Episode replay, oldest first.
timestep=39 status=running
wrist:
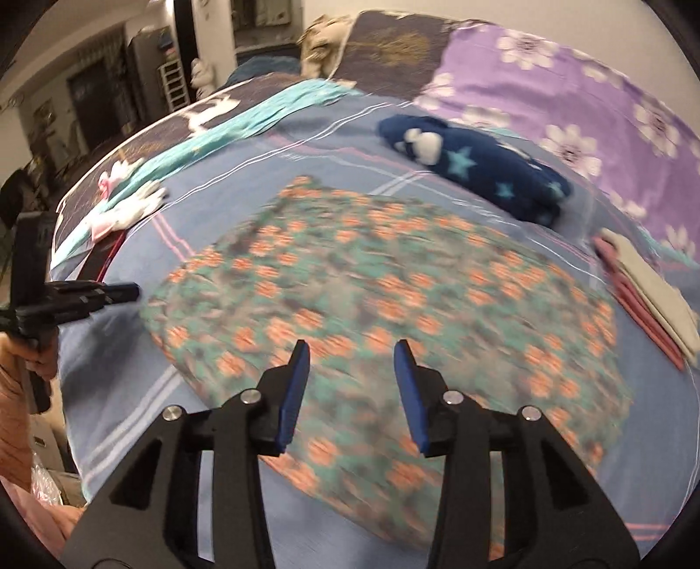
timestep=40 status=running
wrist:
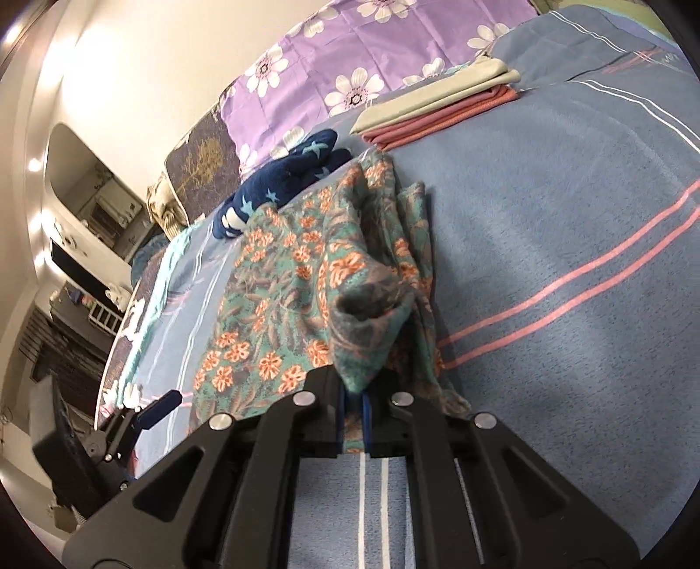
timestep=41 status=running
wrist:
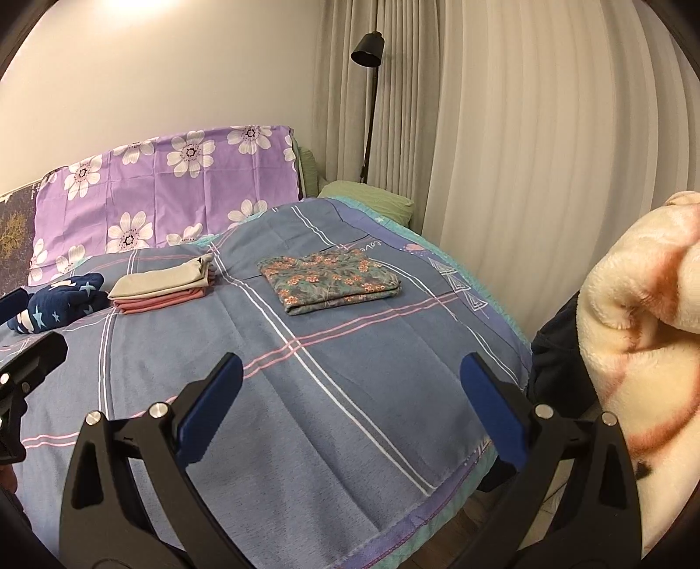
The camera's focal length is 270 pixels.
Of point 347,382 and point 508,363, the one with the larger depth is point 508,363.
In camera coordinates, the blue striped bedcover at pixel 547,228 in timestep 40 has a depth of 12 centimetres.
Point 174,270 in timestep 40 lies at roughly 73 centimetres from the camera.
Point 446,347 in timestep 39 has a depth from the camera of 20 centimetres.
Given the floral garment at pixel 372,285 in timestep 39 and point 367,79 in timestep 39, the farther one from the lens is point 367,79 in timestep 39.
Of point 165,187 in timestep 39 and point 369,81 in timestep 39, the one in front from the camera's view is point 165,187 in timestep 39.
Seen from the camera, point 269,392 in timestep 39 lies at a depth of 8 centimetres.
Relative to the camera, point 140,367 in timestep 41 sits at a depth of 29 centimetres.
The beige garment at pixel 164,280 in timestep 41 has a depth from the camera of 45 centimetres.
